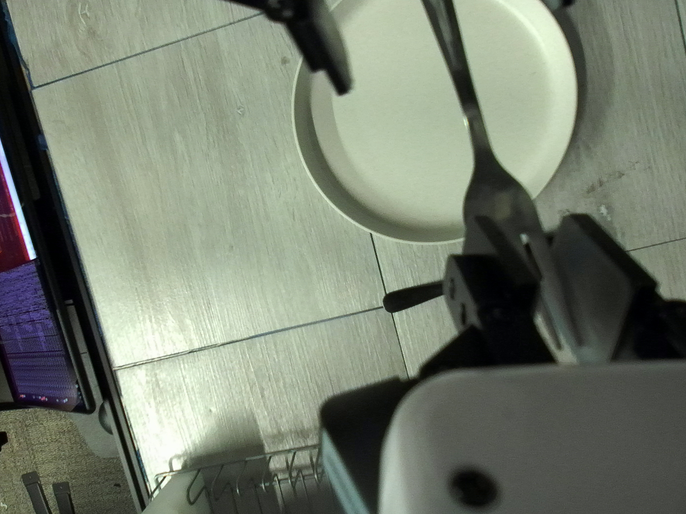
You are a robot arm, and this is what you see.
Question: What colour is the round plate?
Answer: The round plate is off-white.

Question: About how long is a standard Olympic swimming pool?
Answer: 50 metres

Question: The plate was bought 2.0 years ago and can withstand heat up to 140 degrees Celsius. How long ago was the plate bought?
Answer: 2.0 years ago

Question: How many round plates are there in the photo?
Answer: There is one round plate.

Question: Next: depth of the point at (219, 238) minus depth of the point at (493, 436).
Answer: 0.441m.

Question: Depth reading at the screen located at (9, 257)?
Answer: 0.552m.

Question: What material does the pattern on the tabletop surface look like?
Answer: Wood

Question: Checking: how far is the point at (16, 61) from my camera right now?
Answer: 0.514m.

